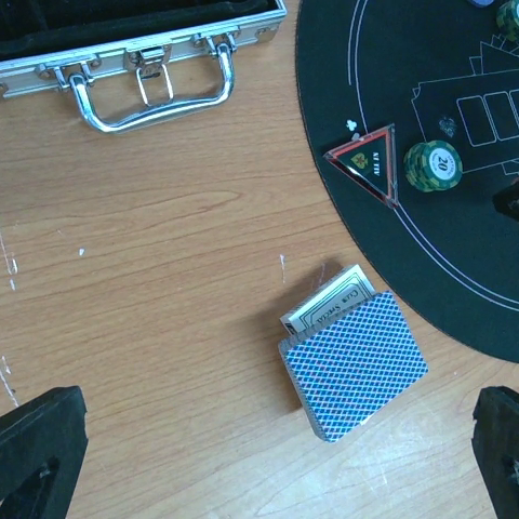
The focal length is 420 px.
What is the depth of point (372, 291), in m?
0.295
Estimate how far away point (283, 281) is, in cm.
29.6
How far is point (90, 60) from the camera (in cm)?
24.1
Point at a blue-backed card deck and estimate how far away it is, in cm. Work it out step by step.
Pixel: (351, 362)
Edge pixels: (332, 318), (376, 410)
Size in pixels = √((376 - 332)² + (410 - 318)²) = 102 px
True size ≈ 6.4 cm
Distance = focal length · true size / size in pixels = 420 · 6.4 / 102 = 26.4 cm
